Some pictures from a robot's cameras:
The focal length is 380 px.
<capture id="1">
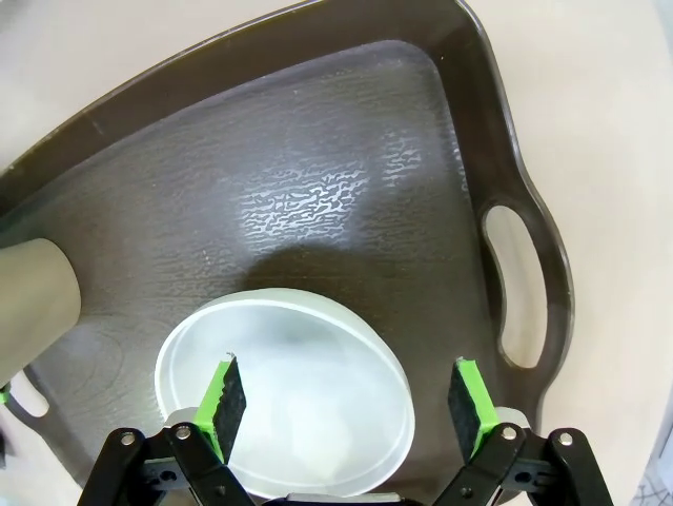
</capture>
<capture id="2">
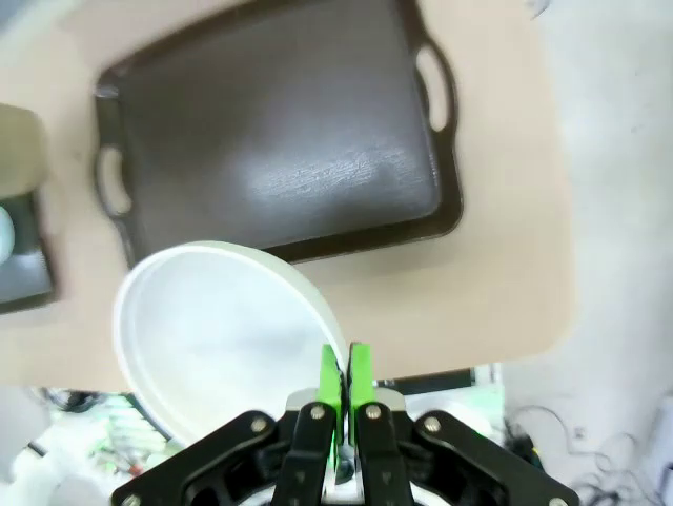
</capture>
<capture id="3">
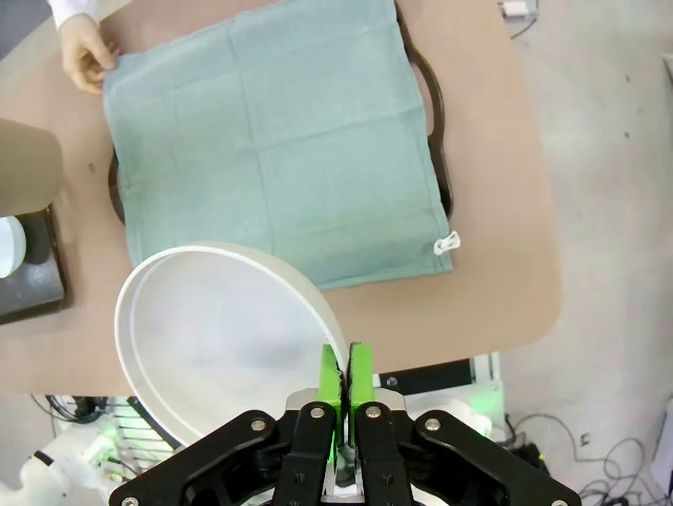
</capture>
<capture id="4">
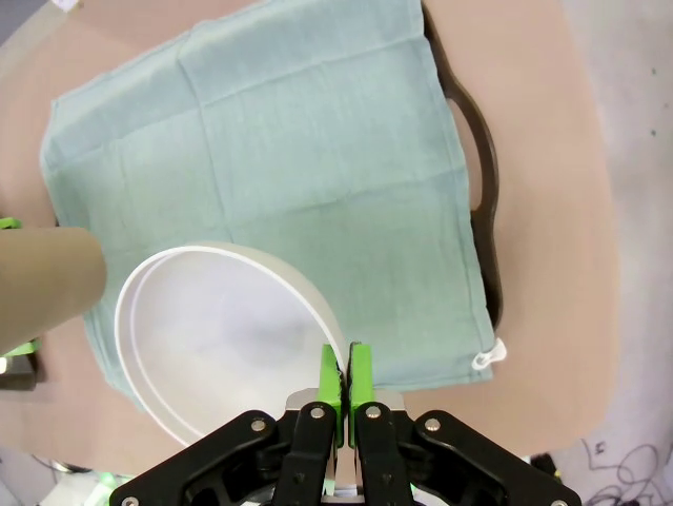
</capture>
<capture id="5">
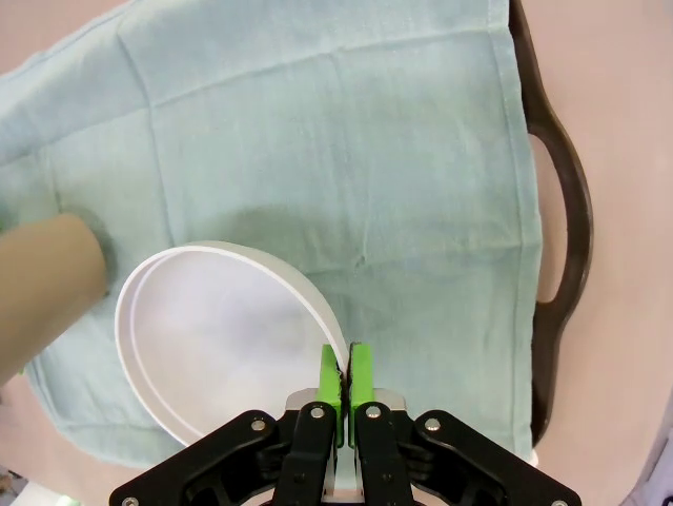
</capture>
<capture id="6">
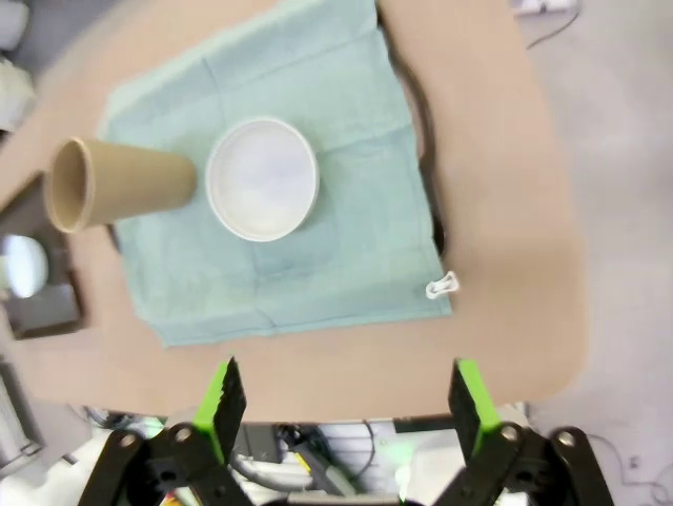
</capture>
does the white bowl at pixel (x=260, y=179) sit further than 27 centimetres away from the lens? Yes.
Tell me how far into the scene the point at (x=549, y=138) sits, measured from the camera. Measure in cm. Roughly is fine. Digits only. 29
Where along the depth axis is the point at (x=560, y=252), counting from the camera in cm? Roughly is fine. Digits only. 31
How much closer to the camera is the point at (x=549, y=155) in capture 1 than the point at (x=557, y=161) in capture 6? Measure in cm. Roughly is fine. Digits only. 15
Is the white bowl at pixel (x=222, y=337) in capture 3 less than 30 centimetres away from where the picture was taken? Yes.
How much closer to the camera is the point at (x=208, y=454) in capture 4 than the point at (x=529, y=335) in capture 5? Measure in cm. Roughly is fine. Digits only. 10
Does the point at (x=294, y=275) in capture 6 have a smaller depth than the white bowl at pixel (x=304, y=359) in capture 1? No.
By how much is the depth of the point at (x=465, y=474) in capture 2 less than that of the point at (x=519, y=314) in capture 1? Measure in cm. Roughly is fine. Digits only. 9
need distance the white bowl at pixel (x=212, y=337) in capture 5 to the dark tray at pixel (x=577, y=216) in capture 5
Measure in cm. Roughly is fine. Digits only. 20
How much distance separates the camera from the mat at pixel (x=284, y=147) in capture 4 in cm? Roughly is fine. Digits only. 29
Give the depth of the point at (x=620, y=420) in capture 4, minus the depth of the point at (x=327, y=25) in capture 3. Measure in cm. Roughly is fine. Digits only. 70
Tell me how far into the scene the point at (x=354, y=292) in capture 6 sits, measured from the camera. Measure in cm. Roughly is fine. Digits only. 37
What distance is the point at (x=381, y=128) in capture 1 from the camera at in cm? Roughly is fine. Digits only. 16
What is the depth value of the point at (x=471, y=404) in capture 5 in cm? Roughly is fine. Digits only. 20
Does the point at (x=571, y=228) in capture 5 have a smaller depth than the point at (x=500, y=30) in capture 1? No.
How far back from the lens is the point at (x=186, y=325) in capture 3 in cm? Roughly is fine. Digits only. 19
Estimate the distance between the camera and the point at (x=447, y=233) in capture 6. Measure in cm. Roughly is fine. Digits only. 35
